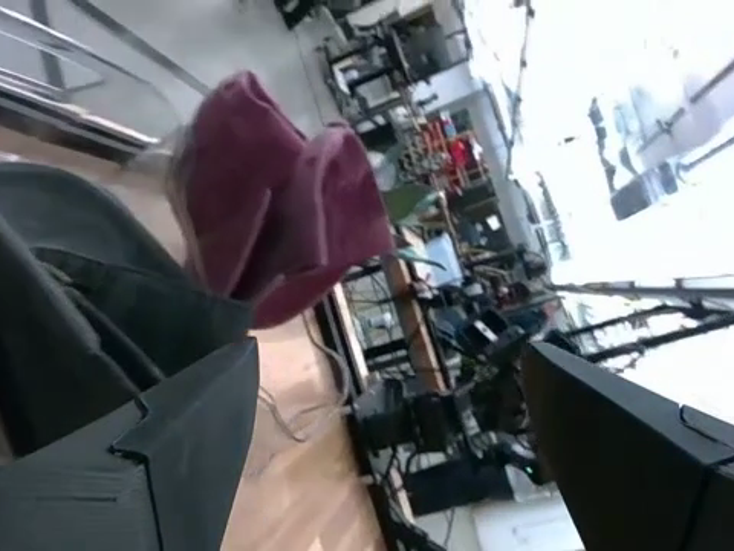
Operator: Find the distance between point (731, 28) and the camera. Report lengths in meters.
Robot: About 2.98 m.
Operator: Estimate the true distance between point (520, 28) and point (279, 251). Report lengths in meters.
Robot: Roughly 4.99 m in a straight line.
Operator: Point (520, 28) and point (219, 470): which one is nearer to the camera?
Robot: Point (219, 470) is closest.
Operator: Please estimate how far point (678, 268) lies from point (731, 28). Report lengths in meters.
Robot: roughly 1.76 m
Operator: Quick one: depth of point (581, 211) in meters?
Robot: Depth: 4.82 m.
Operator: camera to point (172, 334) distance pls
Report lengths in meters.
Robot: Its depth is about 0.30 m.
